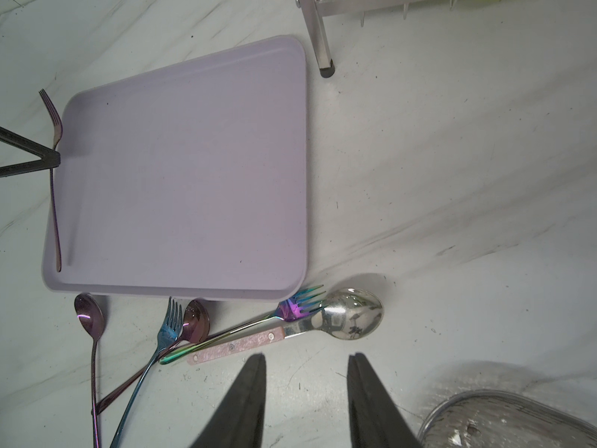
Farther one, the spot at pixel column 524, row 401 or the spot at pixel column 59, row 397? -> spot at pixel column 59, row 397
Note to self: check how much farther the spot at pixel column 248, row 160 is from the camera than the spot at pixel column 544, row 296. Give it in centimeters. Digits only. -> 10.0
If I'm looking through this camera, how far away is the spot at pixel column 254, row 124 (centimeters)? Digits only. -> 28.8
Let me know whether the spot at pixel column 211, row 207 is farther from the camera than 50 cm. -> no
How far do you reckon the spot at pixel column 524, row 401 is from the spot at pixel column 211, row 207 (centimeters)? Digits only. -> 31.4
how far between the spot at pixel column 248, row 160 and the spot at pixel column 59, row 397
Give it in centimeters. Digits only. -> 36.8
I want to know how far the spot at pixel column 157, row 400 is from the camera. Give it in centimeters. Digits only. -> 28.2
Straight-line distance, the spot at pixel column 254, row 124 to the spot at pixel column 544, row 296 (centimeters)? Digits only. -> 30.4
